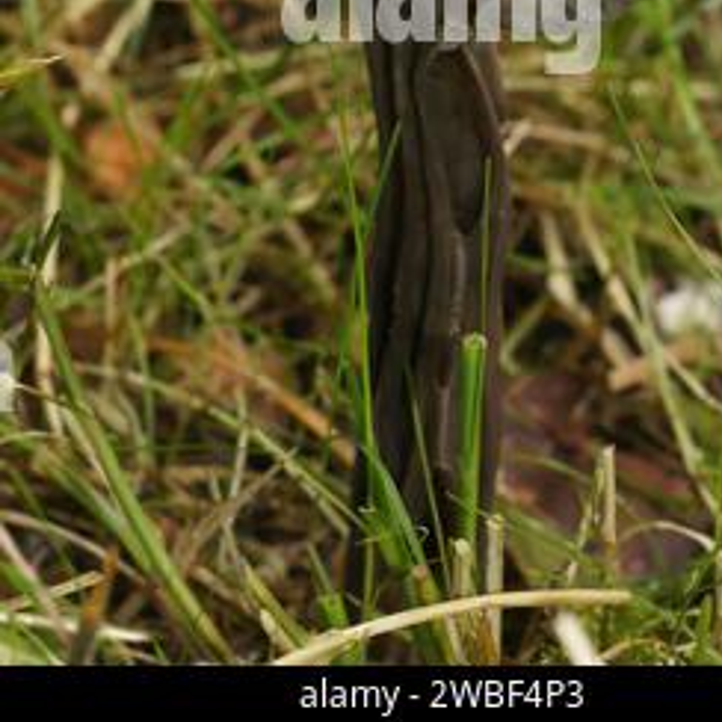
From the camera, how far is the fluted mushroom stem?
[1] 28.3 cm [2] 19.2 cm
1
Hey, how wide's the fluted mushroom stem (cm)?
1.1 cm
